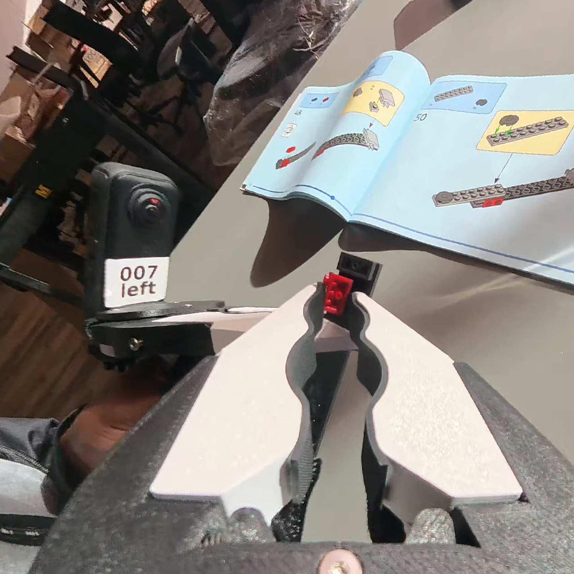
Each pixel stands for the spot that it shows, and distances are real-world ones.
[request] For the log: distance between the spot at (345, 66) and the spot at (420, 468)?
[reply] 416 mm
[request] Can you tell how far the spot at (184, 486) is from the camera?
[reply] 65 mm
[request] camera to the spot at (283, 405) distance pls
[reply] 80 mm
[request] Compute the depth of the spot at (420, 468) in camera coordinates.
[reply] 62 mm
[request] What's the camera depth reading for the spot at (345, 66)?
[reply] 390 mm
[request] Now determine: the spot at (185, 77) or the spot at (210, 376), which is farther from the camera?
[reply] The spot at (185, 77)
[request] Depth estimate for the spot at (37, 119), please.
[reply] 2132 mm
[request] The spot at (184, 486) is how far from the spot at (185, 77)?
[reply] 3769 mm
